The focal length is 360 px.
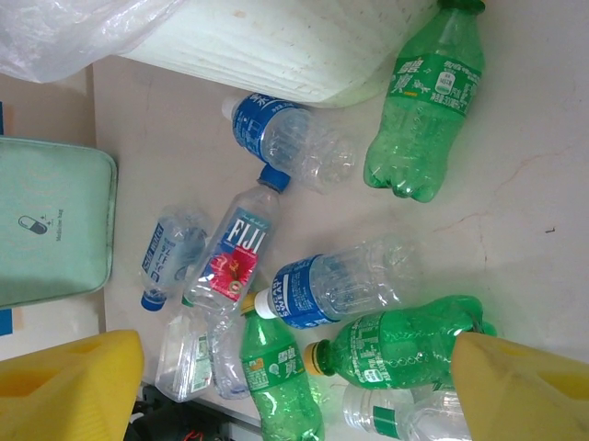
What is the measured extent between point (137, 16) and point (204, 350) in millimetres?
387

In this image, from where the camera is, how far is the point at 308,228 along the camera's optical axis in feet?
1.25

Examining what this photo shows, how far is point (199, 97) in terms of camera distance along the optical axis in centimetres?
49.2

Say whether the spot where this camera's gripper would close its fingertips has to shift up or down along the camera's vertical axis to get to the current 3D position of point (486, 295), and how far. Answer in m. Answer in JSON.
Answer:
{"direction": "down", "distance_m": 0.024}

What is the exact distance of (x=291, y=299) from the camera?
0.32 meters

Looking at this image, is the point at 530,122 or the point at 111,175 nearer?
the point at 530,122

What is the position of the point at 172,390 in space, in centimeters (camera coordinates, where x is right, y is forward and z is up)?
(-14.7, 43.9, -20.9)

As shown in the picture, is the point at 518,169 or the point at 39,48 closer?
the point at 39,48

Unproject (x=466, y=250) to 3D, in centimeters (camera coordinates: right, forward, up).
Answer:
(13.7, 28.5, -2.4)

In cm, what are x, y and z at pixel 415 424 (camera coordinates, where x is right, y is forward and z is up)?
(9.0, 26.2, -14.9)

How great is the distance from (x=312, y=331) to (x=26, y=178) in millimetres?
474

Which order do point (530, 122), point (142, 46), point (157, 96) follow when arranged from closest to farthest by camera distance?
1. point (142, 46)
2. point (530, 122)
3. point (157, 96)

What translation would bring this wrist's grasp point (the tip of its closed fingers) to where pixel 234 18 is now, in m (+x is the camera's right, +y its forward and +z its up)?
(-0.031, 0.086, 0.135)

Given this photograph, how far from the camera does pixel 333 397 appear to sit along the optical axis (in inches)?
14.37

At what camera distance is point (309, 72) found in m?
0.26

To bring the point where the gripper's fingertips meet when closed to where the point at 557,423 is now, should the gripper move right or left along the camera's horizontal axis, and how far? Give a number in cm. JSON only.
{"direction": "right", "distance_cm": 4.2}

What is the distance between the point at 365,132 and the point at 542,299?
195 millimetres

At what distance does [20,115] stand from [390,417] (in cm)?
77.6

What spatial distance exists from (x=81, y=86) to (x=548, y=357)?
2.929ft

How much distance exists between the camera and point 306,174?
1.027 ft

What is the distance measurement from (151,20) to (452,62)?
189 millimetres

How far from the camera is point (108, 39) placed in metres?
0.15

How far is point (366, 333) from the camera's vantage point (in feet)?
0.92

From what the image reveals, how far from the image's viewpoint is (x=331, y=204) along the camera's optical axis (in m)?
0.36

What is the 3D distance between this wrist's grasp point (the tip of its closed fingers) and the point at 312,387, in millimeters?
322

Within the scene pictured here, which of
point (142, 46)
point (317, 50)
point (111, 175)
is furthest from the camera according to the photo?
point (111, 175)
